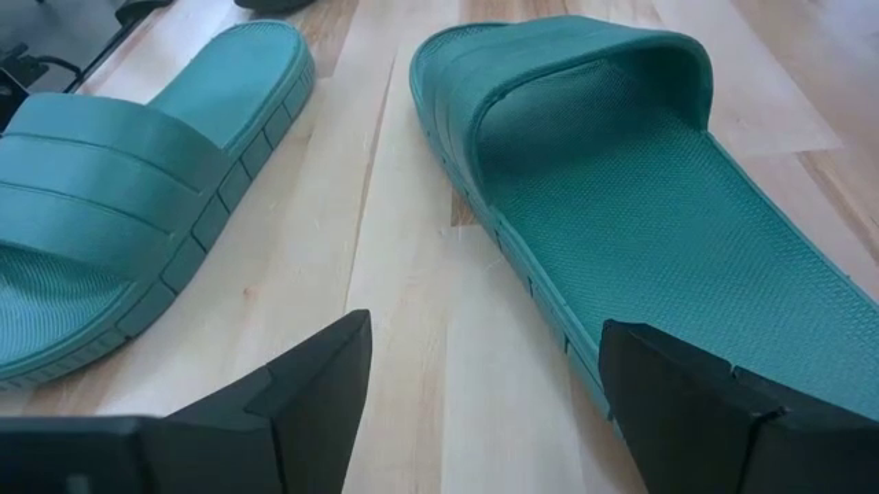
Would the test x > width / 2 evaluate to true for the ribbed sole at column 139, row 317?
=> no
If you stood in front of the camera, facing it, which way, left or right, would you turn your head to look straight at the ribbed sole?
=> right
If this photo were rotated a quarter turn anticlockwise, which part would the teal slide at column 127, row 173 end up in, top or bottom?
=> bottom
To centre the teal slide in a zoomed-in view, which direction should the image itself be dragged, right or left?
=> right
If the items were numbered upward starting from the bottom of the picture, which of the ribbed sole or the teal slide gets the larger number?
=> the teal slide
